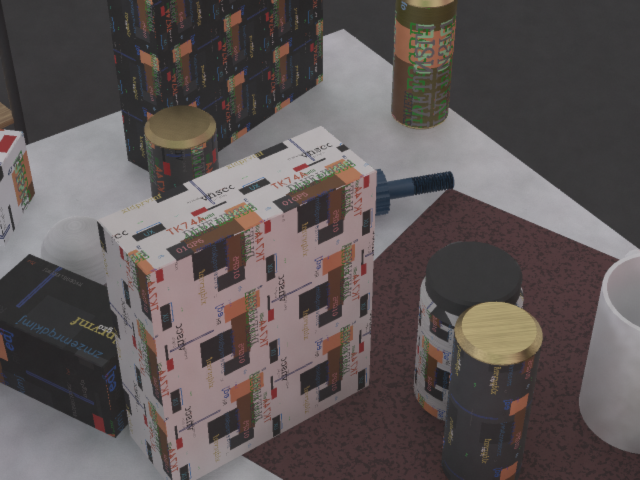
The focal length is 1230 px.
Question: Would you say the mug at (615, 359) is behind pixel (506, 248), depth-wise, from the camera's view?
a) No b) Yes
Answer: a

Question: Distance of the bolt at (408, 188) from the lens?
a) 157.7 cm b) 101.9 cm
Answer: b

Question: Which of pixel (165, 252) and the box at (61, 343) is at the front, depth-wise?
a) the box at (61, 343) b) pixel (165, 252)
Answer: b

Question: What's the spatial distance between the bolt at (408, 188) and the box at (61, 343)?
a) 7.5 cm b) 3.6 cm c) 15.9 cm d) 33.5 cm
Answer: d

